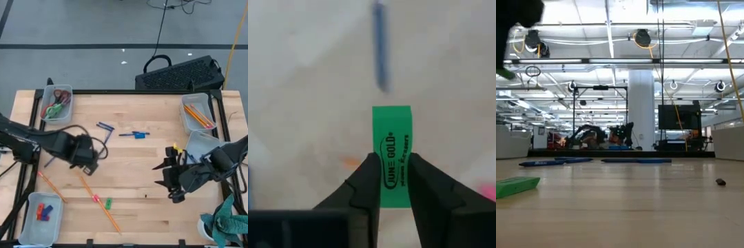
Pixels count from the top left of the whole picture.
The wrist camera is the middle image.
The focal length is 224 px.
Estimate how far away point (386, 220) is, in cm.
25.8
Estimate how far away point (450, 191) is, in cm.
6.7
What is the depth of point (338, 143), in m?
0.245
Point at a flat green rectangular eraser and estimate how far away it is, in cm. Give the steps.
Location: (392, 148)
Endpoints: (392, 106), (392, 207)
Span in the image = 207 - 106 = 101 px
Physical span ≈ 5.0 cm
Depth = focal length × physical span / span in the image = 224 × 5.0 / 101 = 11.1 cm
